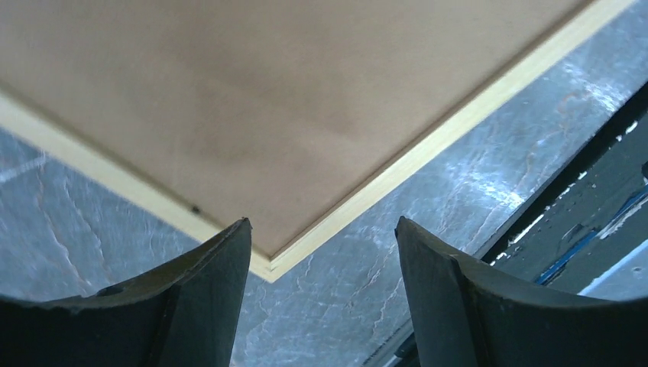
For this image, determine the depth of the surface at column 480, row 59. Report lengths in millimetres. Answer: It's 182 millimetres away.
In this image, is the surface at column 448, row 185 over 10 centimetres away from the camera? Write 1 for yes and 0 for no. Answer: 1
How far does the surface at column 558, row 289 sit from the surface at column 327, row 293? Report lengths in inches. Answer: Looks like 8.7 inches.
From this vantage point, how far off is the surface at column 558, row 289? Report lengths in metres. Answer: Maybe 0.307 metres.
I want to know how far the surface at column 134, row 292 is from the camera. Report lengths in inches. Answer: About 2.8 inches.
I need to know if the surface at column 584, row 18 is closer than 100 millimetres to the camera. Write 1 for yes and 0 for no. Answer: 0
